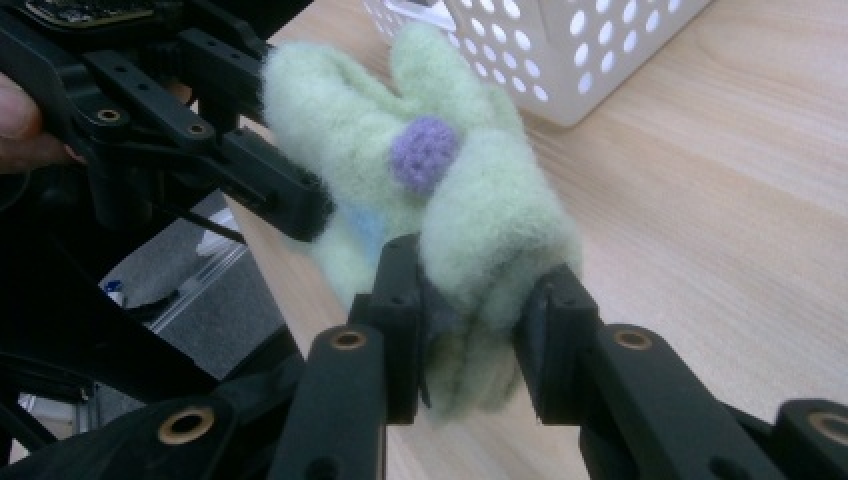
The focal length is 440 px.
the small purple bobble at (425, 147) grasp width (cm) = 1.2
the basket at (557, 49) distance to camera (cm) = 17.7
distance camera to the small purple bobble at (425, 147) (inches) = 3.5
